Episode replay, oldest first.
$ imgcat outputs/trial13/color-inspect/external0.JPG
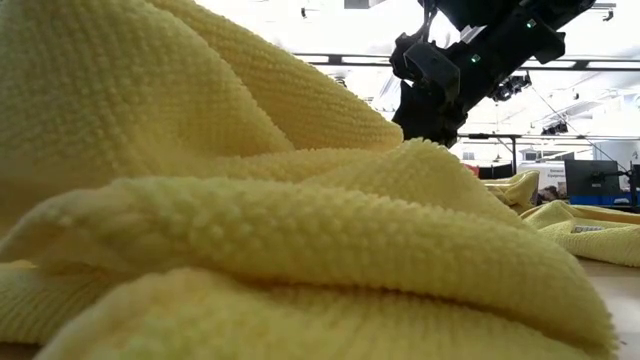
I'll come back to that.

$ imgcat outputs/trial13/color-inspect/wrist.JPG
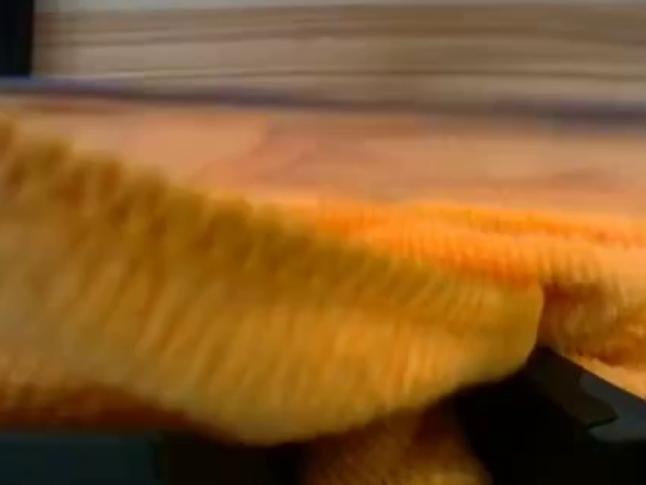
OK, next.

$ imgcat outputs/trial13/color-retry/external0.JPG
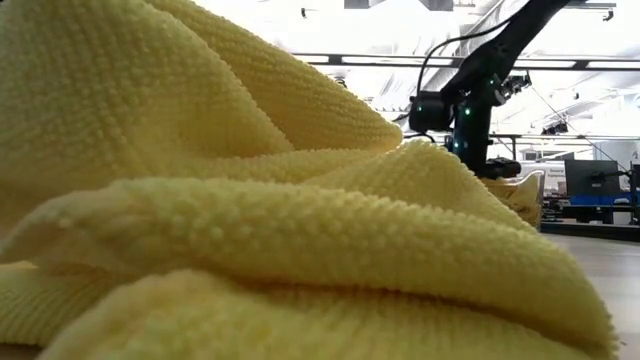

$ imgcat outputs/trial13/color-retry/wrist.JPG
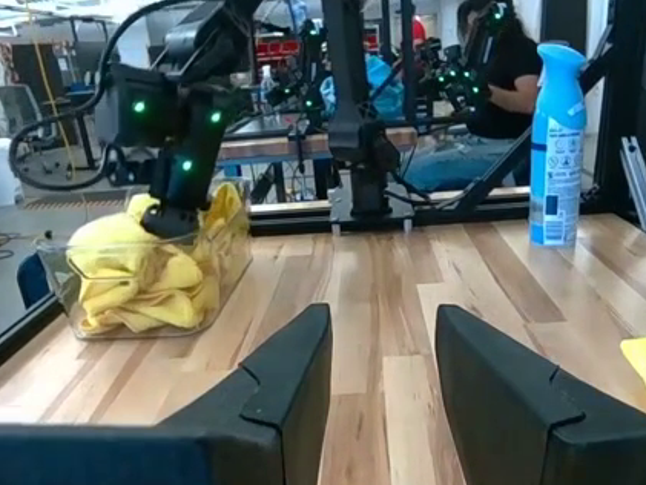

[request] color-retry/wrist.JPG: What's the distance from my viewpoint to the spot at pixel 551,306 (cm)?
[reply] 48.6 centimeters
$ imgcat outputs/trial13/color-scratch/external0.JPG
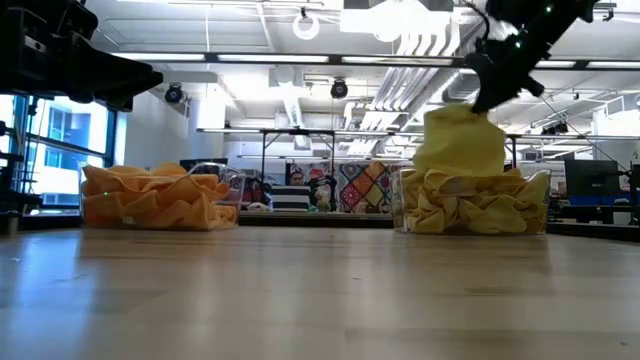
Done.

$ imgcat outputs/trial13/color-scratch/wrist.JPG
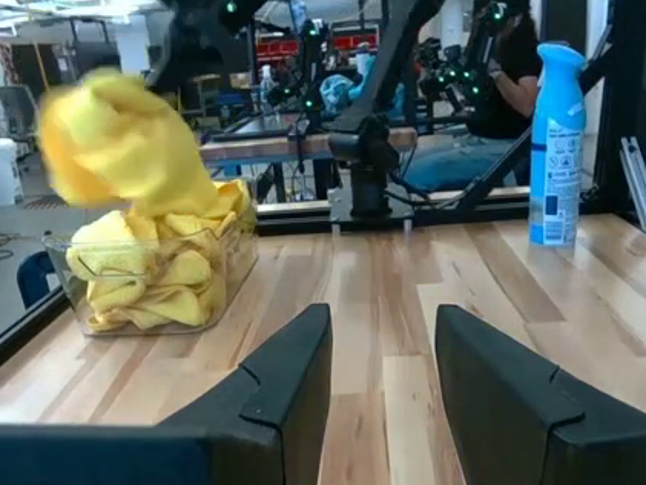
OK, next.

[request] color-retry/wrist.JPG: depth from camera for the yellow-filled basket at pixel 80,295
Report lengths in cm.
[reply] 49.1 centimeters
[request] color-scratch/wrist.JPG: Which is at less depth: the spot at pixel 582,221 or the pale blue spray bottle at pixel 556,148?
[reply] the pale blue spray bottle at pixel 556,148
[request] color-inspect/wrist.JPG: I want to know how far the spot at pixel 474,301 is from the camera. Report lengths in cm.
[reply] 6.8 centimeters
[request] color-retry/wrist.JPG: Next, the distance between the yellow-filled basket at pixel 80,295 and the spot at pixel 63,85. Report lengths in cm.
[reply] 443.5 centimeters
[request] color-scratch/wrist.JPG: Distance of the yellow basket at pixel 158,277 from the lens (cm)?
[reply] 49.9 centimeters
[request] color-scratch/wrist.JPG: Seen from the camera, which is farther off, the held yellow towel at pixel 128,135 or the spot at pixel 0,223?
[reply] the spot at pixel 0,223
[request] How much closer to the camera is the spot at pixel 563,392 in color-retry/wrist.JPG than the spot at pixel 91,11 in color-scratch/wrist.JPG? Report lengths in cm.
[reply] 406.8 centimeters
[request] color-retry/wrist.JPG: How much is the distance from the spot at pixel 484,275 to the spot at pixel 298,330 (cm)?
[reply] 51.5 centimeters
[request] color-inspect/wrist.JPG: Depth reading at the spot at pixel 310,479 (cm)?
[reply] 6.9 centimeters
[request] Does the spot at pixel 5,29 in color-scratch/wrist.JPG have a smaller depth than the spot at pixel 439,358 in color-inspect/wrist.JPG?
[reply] no
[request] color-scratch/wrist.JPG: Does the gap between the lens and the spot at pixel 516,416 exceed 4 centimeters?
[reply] yes
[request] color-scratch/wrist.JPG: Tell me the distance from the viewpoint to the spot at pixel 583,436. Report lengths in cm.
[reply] 5.4 centimeters
